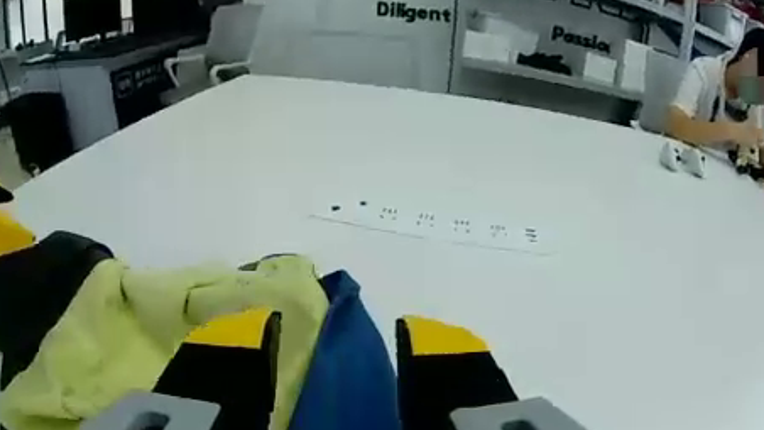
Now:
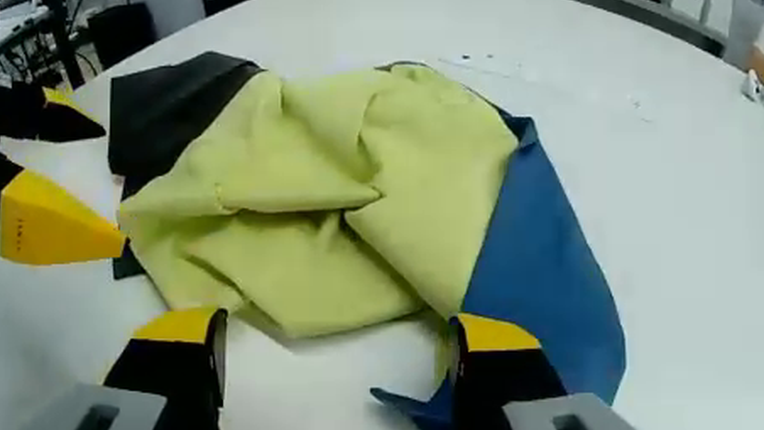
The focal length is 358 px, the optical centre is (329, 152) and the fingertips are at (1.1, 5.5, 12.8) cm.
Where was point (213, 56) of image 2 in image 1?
[67, 236]
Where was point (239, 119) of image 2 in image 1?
[85, 311]
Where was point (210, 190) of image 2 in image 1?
[59, 398]
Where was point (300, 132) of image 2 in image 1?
[135, 328]
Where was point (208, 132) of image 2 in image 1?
[60, 324]
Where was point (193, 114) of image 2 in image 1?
[49, 301]
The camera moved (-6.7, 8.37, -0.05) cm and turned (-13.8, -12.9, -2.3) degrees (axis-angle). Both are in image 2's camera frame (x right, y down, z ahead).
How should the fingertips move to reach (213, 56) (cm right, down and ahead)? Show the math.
In image 1: (67, 236)
Lens distortion: too large to triangulate
Depth: about 28.2 cm
Right of the camera: about -9.8 cm
Down from the camera: about -8.1 cm
Offset = (right, down, depth) - fingertips = (-9.8, -8.1, 28.2) - (1.1, 5.5, 12.8) = (-10.9, -13.6, 15.4) cm
Would the fingertips close on that exact spot? no
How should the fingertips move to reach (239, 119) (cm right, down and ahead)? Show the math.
In image 1: (85, 311)
Lens distortion: too large to triangulate
Depth: about 26.3 cm
Right of the camera: about -6.9 cm
Down from the camera: about -2.5 cm
Offset = (right, down, depth) - fingertips = (-6.9, -2.5, 26.3) - (1.1, 5.5, 12.8) = (-8.0, -8.0, 13.5) cm
Would the fingertips close on that exact spot? no
